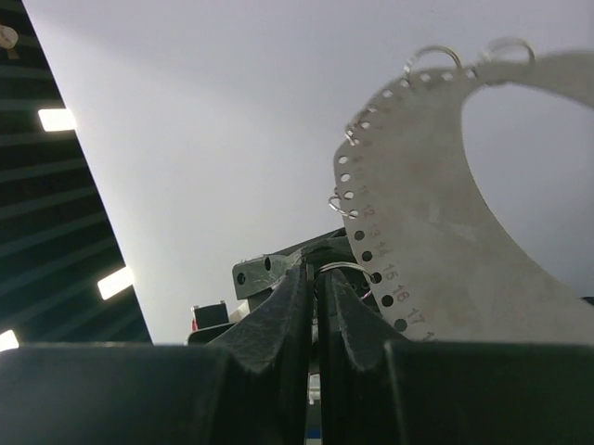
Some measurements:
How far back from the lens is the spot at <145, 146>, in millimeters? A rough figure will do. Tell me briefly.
Somewhere near 767 mm.
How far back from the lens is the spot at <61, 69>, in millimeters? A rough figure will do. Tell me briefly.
Somewhere near 773 mm.
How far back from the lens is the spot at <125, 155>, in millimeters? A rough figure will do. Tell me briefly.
Somewhere near 786 mm.
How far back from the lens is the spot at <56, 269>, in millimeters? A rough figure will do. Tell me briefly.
Somewhere near 2001 mm.
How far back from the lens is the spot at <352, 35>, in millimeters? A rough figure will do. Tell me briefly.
Somewhere near 598 mm.
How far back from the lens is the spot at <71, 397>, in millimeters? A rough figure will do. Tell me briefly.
Somewhere near 32 mm.
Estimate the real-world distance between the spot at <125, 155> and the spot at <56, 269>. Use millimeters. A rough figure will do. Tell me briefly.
It comes to 1513 mm.
